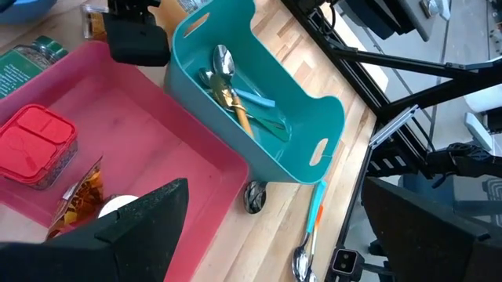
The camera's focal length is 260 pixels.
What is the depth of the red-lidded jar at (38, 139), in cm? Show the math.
True size ≈ 6.6 cm
Endpoints: (16, 180), (53, 113)
Size in the image = √((53 − 16)² + (180 − 113)²) = 77 px
Distance from the camera = focal length × true size / size in the image = 260 × 6.6 / 77 = 22.3 cm
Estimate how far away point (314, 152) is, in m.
0.399
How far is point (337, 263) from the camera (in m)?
0.472
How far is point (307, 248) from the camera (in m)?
0.462
